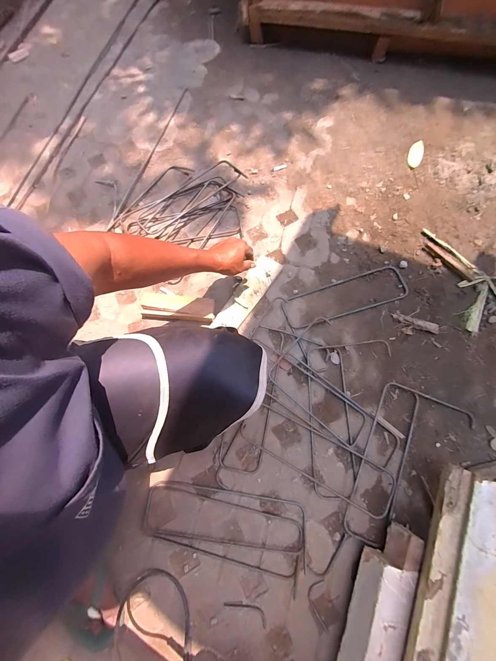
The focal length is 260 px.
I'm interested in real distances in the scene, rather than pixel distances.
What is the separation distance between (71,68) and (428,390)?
66.64 inches

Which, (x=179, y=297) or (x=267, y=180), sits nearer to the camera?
(x=179, y=297)

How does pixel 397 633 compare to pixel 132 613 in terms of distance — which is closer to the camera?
pixel 397 633

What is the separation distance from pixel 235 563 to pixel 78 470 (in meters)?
0.511

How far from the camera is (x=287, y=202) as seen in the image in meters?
0.805

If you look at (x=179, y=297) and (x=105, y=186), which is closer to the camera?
(x=179, y=297)

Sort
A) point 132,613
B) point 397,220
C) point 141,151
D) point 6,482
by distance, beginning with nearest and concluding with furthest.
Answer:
point 6,482 < point 132,613 < point 397,220 < point 141,151

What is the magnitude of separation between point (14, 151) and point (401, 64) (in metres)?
1.382

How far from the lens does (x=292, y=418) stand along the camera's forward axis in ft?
2.046

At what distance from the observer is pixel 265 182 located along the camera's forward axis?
829 millimetres

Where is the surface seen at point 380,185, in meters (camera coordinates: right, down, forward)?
(0.411, -0.450, 0.810)

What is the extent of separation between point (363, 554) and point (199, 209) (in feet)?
3.068

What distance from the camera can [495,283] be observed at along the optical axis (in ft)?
2.312

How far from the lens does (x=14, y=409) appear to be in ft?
0.586

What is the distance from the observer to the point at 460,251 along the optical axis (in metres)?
0.750

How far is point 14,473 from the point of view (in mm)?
180

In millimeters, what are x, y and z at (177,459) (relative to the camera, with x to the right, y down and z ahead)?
(-166, 302, 611)

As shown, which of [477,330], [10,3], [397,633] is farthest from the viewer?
[10,3]

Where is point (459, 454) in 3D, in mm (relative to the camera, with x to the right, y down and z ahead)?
(483, 284, 596)

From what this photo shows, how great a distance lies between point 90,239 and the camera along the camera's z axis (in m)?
0.327

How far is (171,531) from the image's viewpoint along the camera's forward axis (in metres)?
0.565

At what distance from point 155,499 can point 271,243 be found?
0.722 meters

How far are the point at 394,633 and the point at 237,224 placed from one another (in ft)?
3.128
